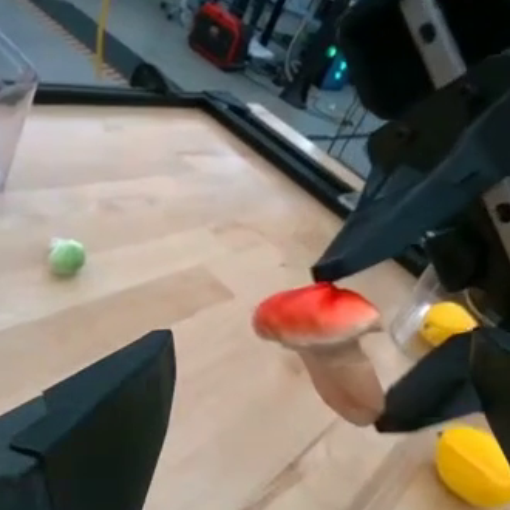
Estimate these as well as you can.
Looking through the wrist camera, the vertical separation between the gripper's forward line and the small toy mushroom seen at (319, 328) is 1.1 centimeters up.
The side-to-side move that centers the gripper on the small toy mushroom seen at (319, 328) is 0.1 centimeters left.
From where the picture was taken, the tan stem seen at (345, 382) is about 10.3 centimeters away.
